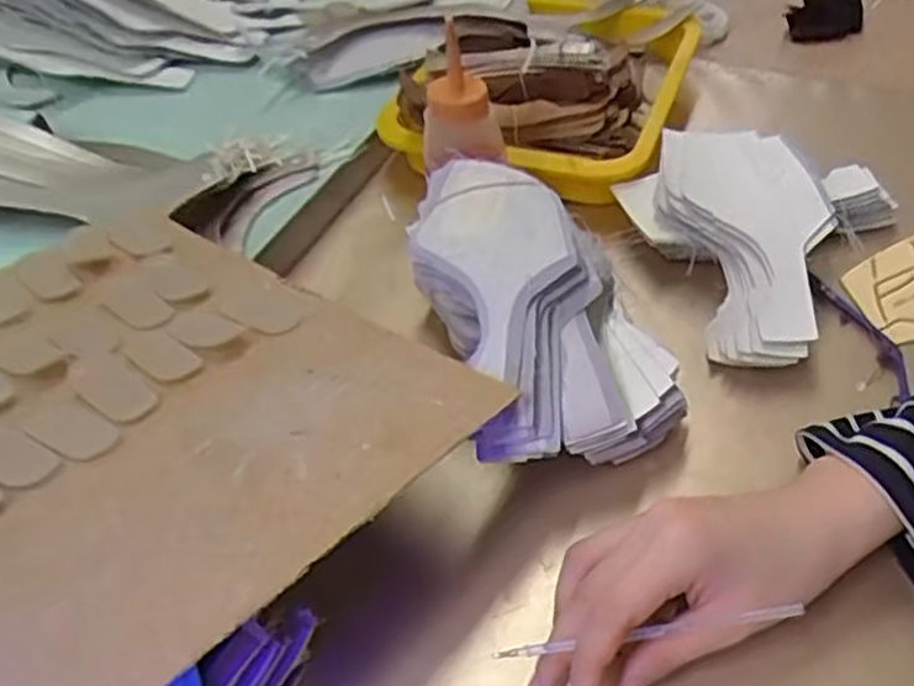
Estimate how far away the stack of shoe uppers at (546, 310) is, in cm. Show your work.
Edges: (489, 160), (596, 464)
True size ~ 17.3 cm
Apparent size = sqrt((596 - 489)**2 + (464 - 160)**2) = 322 px
Focal length ~ 820 px
Depth = focal length * true size / apparent size = 820 * 17.3 / 322 = 44.1 cm
